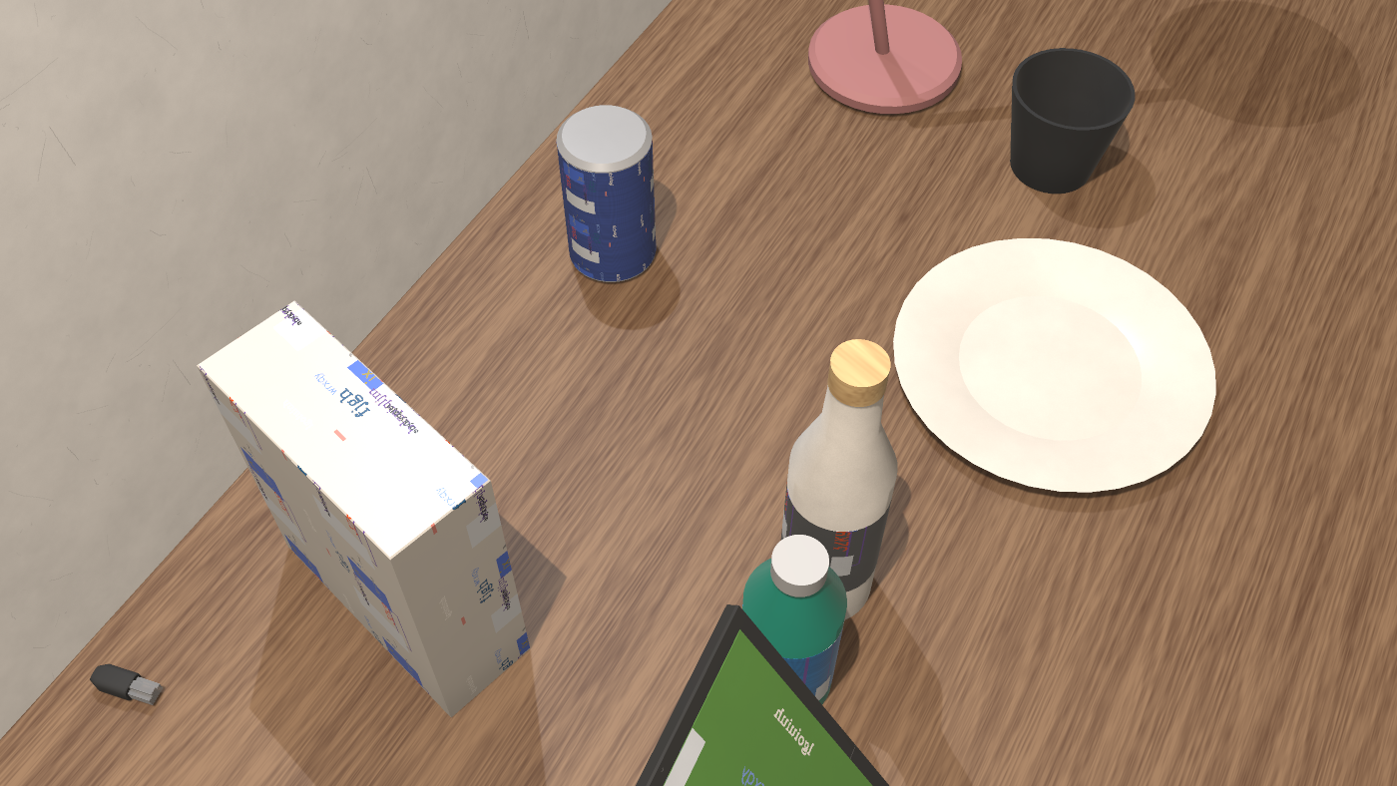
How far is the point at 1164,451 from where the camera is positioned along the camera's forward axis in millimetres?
891

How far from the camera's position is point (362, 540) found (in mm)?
656

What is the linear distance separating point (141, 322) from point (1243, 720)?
39.77 inches

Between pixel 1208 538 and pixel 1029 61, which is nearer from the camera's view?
pixel 1208 538

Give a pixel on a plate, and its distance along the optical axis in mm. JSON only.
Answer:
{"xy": [1055, 365], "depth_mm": 945}

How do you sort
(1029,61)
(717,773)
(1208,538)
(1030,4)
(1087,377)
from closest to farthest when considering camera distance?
(717,773) → (1208,538) → (1087,377) → (1029,61) → (1030,4)

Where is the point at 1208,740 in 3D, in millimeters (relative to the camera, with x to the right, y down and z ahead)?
(303, 206, 787)

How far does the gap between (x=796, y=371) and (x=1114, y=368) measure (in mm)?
225

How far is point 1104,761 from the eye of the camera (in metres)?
0.780

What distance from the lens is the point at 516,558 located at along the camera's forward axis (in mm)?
858

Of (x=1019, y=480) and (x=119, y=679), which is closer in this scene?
(x=119, y=679)

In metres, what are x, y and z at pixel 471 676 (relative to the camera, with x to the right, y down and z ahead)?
(-0.134, 0.167, 0.781)

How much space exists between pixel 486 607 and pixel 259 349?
0.614 ft

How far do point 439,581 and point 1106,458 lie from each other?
46.0cm

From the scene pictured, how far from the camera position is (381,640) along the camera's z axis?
0.812 meters

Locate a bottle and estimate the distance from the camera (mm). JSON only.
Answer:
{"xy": [799, 608], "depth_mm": 699}

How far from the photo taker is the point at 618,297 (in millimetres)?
986

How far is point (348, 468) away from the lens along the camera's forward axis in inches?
26.16

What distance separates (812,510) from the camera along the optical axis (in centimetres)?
73.1
